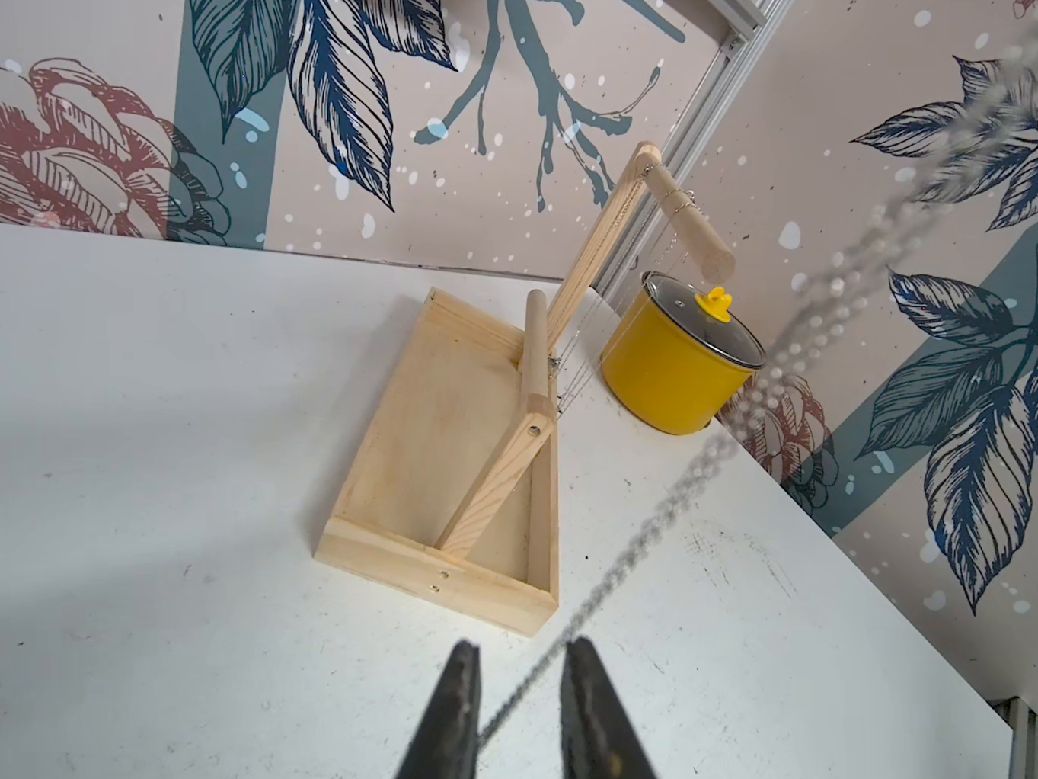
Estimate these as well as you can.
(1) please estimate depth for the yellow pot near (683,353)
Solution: 22.0 in
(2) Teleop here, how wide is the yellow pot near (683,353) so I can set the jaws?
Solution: 6.6 in
